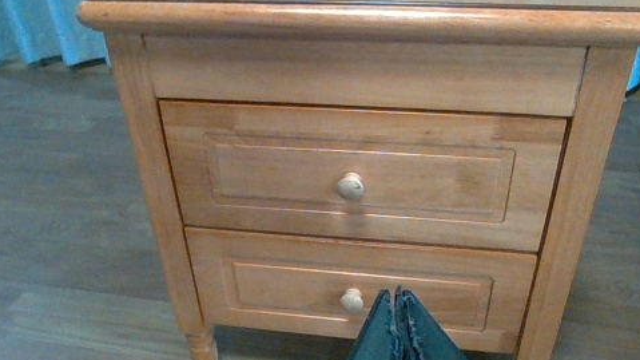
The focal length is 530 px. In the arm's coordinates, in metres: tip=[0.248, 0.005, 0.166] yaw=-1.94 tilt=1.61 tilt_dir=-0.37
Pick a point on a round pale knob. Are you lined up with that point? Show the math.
Round pale knob: at (352, 185)
Going straight down, the gripper lands: below the image
Error right in the image ≈ -0.004 m
Error up in the image ≈ 0.365 m
Image right, in the arm's axes = (cos(yaw), sin(yaw)) = (cos(-1.94), sin(-1.94)) = (-0.361, -0.933)
Image up, in the arm's axes = (-sin(yaw), cos(yaw)) = (0.933, -0.361)
Move = error right · image right + error up · image up = -0.004 · (-0.361, -0.933) + 0.365 · (0.933, -0.361) = (0.342, -0.128) m
Goal = tip + move = (0.248, 0.005) + (0.342, -0.128) = (0.590, -0.123) m
Length of the move = √(0.342² + (-0.128)²) = 0.365 m
Lined up (within 0.02 m)? 0.365 ≥ 0.02, so no
